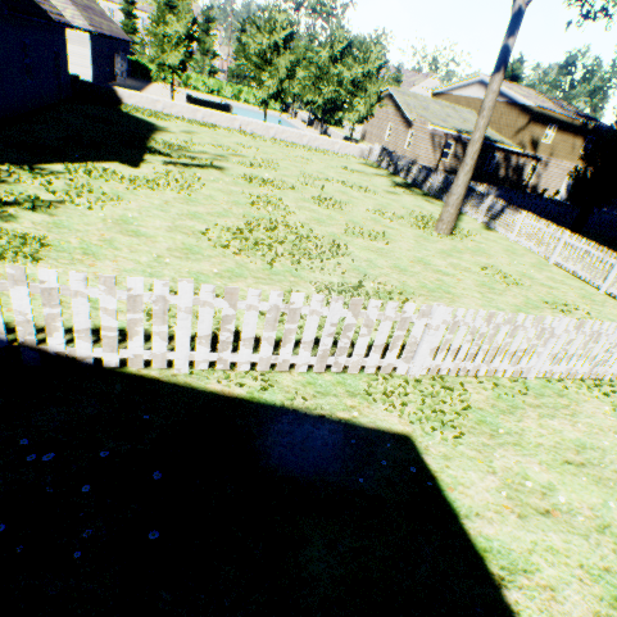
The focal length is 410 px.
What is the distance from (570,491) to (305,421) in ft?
11.4

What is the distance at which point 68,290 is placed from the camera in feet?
15.2

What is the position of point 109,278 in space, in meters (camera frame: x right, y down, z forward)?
(-2.16, -0.30, 4.65)

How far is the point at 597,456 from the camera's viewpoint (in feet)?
18.4

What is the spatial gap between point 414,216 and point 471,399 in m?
13.2

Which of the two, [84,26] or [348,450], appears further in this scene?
[84,26]

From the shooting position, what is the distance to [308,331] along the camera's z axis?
5.58 meters

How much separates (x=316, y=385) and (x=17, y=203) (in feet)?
26.6

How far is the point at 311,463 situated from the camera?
4.39 metres

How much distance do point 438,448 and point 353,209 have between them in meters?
12.6

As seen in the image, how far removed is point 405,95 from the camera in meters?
42.7

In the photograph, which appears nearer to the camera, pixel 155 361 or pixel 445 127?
pixel 155 361

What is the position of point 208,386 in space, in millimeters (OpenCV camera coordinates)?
(-1278, 1031, 5292)

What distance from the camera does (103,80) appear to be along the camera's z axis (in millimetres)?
35774

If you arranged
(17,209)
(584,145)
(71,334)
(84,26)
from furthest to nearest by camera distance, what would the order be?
(584,145) > (84,26) > (17,209) > (71,334)

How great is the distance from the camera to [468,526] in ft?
13.4

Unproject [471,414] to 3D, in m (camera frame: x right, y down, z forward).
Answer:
(2.44, 1.60, 5.89)

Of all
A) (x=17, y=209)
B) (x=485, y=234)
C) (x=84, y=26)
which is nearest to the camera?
(x=17, y=209)

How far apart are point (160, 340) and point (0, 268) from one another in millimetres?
3658

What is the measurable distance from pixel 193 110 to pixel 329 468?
99.0 feet

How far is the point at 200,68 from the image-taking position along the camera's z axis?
70603 mm

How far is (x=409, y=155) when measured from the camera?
128ft
